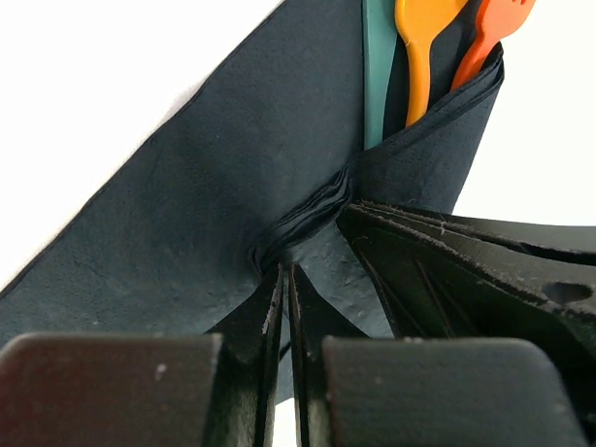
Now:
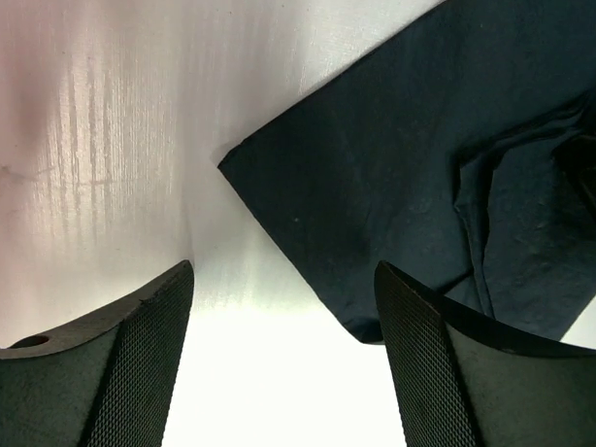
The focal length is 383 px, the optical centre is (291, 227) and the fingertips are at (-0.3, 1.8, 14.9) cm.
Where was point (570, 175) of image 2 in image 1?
[350, 243]
